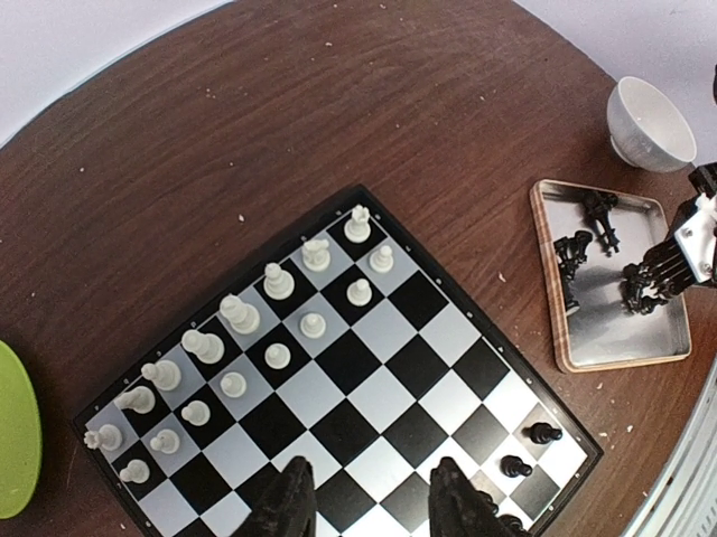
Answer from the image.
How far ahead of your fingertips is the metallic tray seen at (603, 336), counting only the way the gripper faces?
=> Roughly 6.8 in ahead of the tips.
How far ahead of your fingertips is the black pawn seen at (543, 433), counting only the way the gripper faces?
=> Roughly 3.9 in ahead of the tips.
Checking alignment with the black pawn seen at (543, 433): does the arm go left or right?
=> From what I can see, right.
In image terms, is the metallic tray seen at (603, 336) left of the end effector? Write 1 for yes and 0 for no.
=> 0
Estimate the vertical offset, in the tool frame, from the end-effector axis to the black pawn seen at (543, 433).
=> It's 4.0 in down in the gripper's frame.
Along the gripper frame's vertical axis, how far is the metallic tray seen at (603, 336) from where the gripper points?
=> It's 2.8 in down in the gripper's frame.
